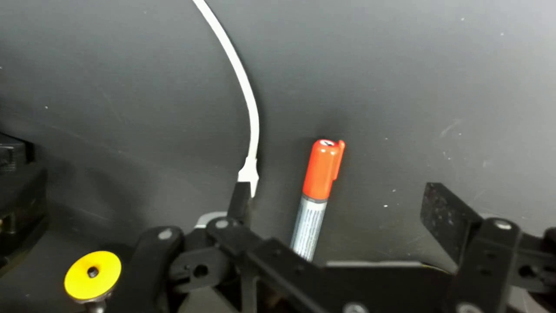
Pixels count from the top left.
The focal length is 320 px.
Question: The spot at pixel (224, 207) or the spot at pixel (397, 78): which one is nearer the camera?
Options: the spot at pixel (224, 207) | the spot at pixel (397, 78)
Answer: the spot at pixel (397, 78)

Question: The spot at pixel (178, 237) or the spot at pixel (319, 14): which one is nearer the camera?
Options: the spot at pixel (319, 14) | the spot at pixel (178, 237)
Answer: the spot at pixel (178, 237)

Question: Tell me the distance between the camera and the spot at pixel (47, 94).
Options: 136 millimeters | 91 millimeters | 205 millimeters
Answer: 205 millimeters

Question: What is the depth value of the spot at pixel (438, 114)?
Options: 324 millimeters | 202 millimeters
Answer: 202 millimeters

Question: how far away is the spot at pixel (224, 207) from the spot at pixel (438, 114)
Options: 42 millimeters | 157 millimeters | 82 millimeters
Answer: 157 millimeters

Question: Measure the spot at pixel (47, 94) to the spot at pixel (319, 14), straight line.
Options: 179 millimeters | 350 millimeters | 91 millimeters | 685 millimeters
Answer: 179 millimeters

